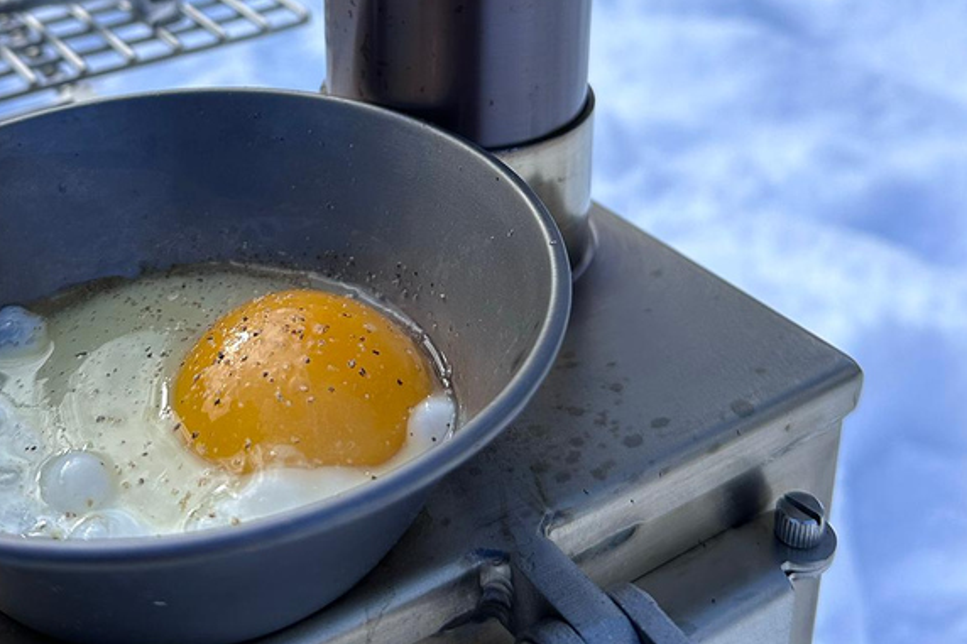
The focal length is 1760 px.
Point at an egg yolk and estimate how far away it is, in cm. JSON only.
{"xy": [300, 384], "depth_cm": 26.1}
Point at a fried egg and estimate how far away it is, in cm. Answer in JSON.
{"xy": [173, 408], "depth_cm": 27.3}
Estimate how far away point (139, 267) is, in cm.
29.7
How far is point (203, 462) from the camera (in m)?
0.262
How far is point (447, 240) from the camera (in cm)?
27.2
